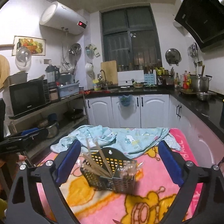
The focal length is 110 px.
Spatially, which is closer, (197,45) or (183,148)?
(183,148)

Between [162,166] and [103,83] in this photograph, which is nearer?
[162,166]

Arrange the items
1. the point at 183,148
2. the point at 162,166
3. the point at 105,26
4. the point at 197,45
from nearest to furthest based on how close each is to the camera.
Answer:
the point at 162,166 < the point at 183,148 < the point at 197,45 < the point at 105,26

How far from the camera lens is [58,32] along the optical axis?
127.3 cm

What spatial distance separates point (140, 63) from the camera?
71.66 inches

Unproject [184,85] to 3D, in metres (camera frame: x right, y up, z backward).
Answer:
(1.051, 0.388, -1.245)

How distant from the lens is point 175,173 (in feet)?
0.23

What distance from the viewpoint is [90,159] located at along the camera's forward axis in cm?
26.6

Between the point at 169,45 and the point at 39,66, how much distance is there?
214.6 cm

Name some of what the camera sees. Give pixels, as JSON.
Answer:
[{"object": "microwave", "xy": [27, 98]}]

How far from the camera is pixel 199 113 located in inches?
17.52

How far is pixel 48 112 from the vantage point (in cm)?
134.8

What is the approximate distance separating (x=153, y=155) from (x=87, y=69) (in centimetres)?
179.0

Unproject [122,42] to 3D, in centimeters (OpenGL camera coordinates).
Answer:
(18.8, 145.5, -185.5)

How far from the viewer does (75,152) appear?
0.11m

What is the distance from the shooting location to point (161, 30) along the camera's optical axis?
1.39 meters

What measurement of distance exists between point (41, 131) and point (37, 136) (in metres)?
0.01

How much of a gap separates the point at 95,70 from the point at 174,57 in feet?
5.07
